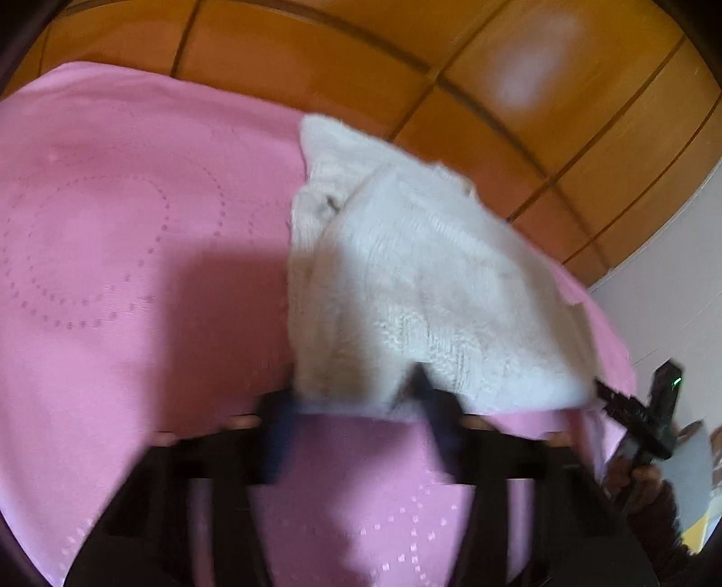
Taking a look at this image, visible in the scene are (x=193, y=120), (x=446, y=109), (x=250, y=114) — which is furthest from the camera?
(x=446, y=109)

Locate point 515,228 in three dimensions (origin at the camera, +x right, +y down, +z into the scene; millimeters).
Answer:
(402, -189, 629)

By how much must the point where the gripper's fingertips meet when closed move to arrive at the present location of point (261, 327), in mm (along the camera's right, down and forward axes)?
(-49, -21, 3)

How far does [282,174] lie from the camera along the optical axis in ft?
0.71

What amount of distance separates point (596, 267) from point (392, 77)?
1057mm

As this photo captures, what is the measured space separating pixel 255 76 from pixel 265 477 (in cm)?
48.2

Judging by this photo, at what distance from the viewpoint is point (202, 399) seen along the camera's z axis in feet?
0.33

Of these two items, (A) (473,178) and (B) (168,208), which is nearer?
(B) (168,208)

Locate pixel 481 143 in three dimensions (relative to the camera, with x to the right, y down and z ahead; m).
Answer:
(0.230, -0.300, 0.435)

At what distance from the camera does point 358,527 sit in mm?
97

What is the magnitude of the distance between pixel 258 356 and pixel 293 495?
0.217 ft

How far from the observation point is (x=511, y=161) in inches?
18.33

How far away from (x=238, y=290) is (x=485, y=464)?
5.30 inches

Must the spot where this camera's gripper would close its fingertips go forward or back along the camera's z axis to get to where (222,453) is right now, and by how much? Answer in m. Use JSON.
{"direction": "back", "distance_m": 0.067}

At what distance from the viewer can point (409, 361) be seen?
0.13m

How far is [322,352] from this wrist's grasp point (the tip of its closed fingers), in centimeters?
2.1

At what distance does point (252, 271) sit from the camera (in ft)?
0.49

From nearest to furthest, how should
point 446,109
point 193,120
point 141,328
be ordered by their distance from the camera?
point 141,328 → point 193,120 → point 446,109

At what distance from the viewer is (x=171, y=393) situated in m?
0.09

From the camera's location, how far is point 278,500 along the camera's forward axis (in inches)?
3.55

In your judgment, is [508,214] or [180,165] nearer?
[180,165]

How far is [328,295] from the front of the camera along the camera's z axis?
144mm

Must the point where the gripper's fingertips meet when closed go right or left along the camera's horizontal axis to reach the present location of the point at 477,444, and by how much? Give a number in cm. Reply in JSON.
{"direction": "right", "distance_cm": 3.5}

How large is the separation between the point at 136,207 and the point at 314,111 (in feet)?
1.17

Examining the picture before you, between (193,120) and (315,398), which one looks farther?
(193,120)

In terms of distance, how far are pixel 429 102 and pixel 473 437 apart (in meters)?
0.48

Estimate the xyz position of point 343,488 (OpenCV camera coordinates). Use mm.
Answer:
(-8, 86, 107)
